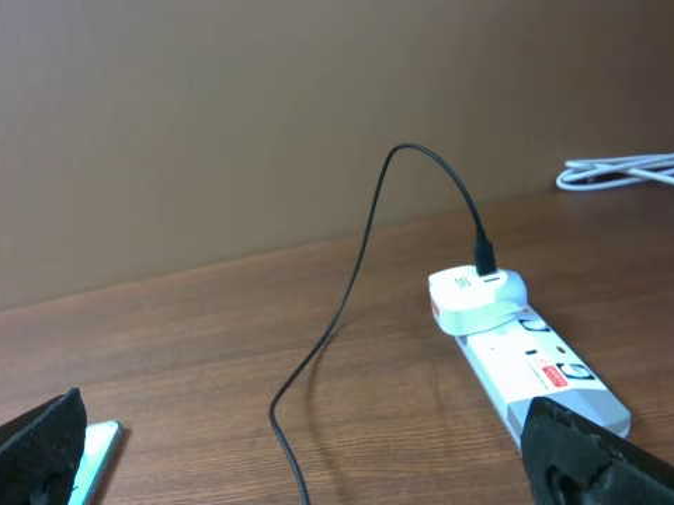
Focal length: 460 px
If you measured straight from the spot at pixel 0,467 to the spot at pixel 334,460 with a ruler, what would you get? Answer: 26.8 cm
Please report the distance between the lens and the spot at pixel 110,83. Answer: 52.7 cm
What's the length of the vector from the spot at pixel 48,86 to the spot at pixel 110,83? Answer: 7.6 cm
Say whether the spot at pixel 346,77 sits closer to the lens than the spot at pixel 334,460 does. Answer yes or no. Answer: No
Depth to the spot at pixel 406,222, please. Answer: 62.2 cm
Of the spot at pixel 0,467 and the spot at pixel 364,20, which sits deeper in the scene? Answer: The spot at pixel 364,20
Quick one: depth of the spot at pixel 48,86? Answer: 52.3 cm
